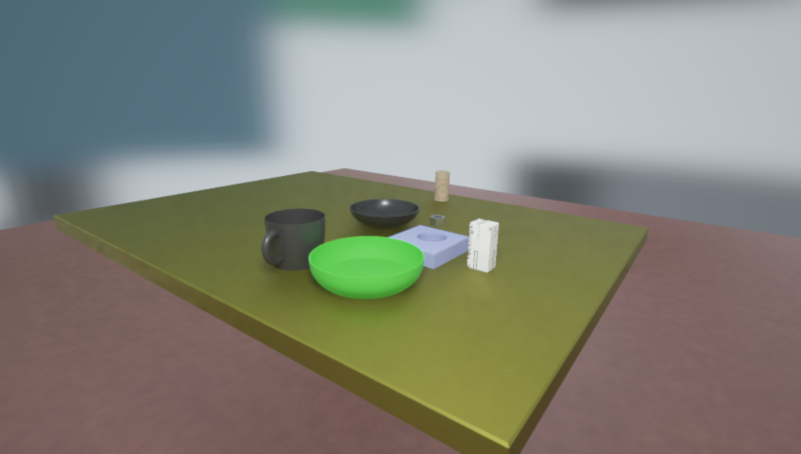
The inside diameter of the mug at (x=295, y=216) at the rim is 80 millimeters.
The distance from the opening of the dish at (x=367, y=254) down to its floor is 29 millimeters.
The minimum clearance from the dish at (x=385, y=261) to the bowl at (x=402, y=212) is 102 millimeters.
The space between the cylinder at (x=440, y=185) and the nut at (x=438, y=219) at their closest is 158 millimeters.
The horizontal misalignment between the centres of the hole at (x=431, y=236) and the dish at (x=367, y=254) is 140 millimeters.
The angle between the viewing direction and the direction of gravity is 73 degrees.
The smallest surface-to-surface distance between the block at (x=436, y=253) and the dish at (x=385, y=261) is 11 millimeters.
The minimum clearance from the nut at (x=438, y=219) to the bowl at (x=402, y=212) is 25 millimeters.
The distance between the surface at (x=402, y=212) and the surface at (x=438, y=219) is 76 millimeters.
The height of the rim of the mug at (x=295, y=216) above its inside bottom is 59 millimeters.
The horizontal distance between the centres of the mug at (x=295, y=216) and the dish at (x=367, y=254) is 118 millimeters.
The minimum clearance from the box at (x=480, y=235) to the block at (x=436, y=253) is 32 millimeters.
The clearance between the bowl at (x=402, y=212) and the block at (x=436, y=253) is 32 millimeters.
